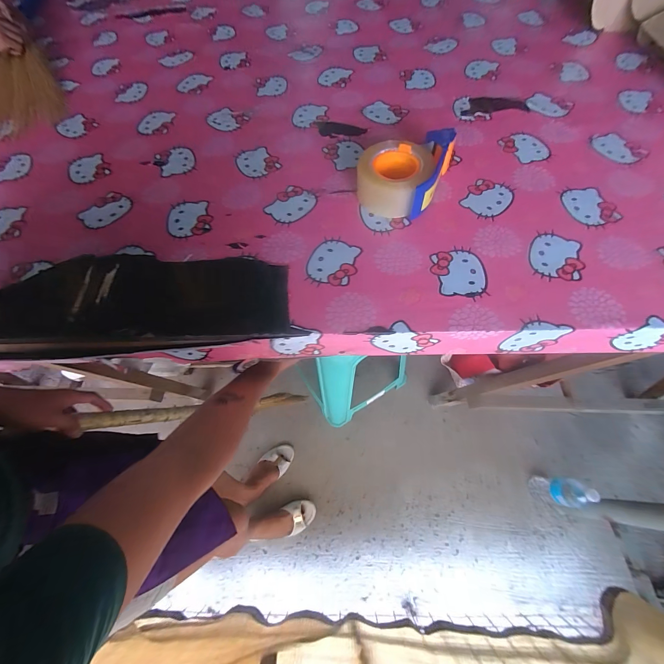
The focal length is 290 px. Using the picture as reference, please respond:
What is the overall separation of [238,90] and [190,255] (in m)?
0.476

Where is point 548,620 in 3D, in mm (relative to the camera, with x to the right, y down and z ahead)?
(660, 879, 896)

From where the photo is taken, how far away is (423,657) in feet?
2.324

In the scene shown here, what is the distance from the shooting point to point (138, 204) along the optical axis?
51.6 cm

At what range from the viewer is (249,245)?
45.9cm

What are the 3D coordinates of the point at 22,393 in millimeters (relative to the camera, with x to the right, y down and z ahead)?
(-428, 86, 408)

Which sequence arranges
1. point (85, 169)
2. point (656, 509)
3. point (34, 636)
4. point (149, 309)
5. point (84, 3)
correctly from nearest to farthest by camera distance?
point (34, 636) → point (149, 309) → point (85, 169) → point (656, 509) → point (84, 3)

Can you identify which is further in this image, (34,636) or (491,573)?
(491,573)

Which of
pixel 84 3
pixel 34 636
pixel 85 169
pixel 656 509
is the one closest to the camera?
pixel 34 636

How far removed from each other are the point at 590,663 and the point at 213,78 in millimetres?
1649

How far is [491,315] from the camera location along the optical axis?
15.40 inches

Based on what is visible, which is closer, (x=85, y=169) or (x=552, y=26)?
(x=85, y=169)

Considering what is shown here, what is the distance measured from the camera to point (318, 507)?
1086 millimetres

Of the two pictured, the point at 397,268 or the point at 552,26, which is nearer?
the point at 397,268

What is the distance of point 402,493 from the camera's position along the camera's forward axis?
1.074 metres

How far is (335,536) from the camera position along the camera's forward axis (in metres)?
1.041

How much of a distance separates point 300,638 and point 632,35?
1680mm

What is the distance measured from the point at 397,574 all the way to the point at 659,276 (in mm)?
1085

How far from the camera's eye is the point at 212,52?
2.454 ft

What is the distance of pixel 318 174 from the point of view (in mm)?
527

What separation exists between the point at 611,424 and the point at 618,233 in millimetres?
1141

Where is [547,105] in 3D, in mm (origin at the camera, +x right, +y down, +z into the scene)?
(438, -462, 600)

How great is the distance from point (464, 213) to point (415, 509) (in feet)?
3.343
